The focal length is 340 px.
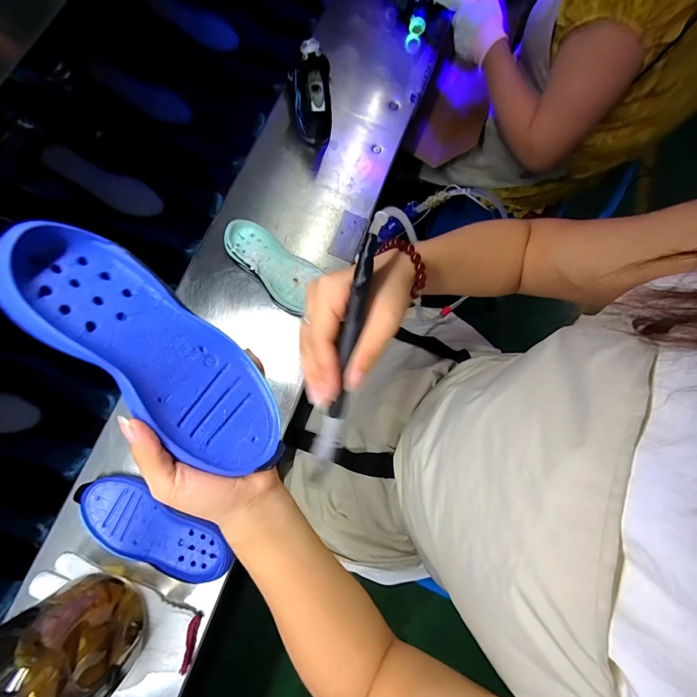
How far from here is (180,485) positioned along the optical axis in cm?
21.8

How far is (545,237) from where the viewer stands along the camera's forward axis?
0.30 m

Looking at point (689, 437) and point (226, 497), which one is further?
point (226, 497)

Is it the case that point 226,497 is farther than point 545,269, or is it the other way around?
point 545,269

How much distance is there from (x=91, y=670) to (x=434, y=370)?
0.51m

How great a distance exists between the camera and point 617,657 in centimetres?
12.7

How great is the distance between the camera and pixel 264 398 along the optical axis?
266 millimetres

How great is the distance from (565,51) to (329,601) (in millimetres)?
743

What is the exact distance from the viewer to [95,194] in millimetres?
562

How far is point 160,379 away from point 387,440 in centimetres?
25.4

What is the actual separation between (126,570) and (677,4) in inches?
38.44

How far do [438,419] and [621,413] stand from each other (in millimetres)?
163

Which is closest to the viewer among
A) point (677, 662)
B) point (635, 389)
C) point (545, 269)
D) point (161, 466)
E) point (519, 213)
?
point (677, 662)

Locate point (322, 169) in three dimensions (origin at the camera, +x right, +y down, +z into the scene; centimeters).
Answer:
(-4.5, -31.8, 59.7)

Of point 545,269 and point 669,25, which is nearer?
point 545,269

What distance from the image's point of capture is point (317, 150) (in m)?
0.61

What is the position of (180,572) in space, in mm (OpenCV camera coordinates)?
(-212, 282, 425)

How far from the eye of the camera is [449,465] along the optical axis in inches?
10.18

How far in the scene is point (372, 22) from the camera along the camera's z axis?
67.9cm

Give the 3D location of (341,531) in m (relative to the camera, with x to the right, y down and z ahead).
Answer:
(-0.010, 0.251, 0.462)

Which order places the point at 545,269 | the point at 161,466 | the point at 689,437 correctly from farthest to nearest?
the point at 545,269
the point at 161,466
the point at 689,437

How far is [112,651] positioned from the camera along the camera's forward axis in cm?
38.8

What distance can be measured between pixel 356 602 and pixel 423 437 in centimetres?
14.8
